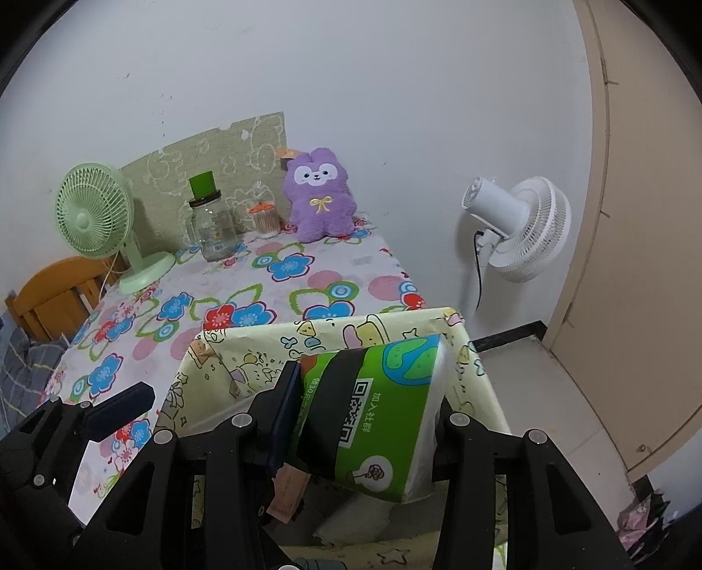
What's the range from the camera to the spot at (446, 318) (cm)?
About 18.1 cm
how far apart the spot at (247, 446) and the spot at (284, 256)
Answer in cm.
About 46.0 cm
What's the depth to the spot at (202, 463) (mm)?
About 62 mm
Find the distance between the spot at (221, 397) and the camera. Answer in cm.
About 18.8 cm
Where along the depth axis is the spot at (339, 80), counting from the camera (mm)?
About 471 mm
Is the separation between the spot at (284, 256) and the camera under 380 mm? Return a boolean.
False
